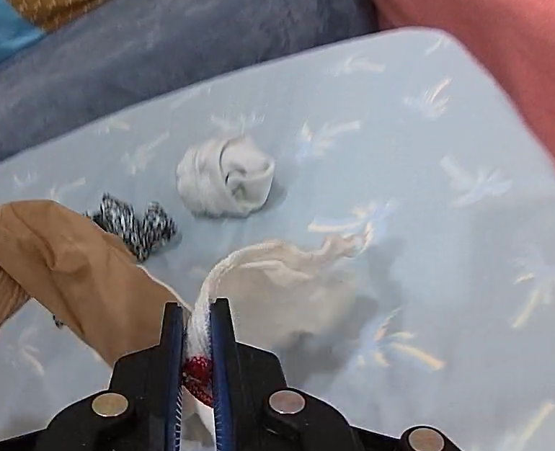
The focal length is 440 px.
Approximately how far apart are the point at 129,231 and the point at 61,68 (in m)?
0.489

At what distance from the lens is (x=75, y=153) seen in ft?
1.433

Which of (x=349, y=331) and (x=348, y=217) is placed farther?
(x=348, y=217)

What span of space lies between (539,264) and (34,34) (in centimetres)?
94.2

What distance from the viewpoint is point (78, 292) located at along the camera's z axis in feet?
0.444

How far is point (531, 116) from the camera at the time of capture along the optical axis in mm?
416

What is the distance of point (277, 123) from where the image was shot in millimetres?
365

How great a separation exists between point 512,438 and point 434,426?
4.1 cm

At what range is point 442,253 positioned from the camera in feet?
0.821

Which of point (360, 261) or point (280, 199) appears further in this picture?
point (280, 199)

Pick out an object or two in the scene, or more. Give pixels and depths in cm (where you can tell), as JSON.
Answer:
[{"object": "pale blue bed sheet", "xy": [447, 231], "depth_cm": 25.8}, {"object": "white sock", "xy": [267, 267]}, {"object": "tan stocking", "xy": [65, 260], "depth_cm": 13.7}]

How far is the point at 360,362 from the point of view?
0.224 m

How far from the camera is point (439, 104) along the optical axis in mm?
327

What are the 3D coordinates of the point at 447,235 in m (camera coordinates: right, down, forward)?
(0.103, 0.006, 0.256)

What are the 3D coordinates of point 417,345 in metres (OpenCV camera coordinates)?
(0.075, 0.062, 0.221)

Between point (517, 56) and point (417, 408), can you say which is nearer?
point (417, 408)

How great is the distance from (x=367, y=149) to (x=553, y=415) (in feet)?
0.715

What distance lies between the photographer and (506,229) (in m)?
0.246
